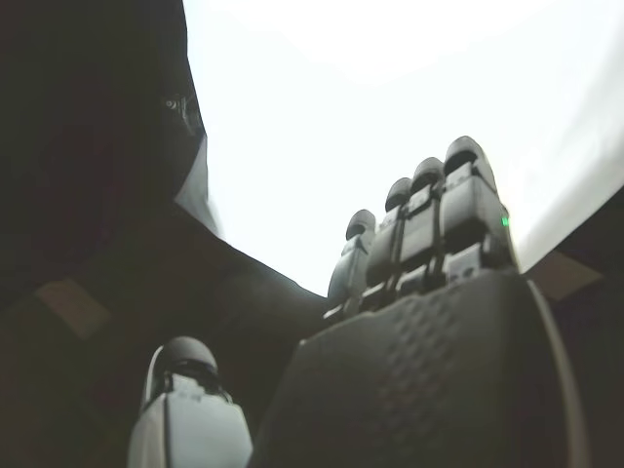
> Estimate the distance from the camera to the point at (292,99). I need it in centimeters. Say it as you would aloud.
Thirty-one centimetres
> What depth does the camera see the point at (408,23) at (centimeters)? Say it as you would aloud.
Twenty-one centimetres
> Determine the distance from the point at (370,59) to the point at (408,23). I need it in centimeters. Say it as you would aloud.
Four centimetres
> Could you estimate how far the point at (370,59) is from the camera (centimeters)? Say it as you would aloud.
Twenty-five centimetres
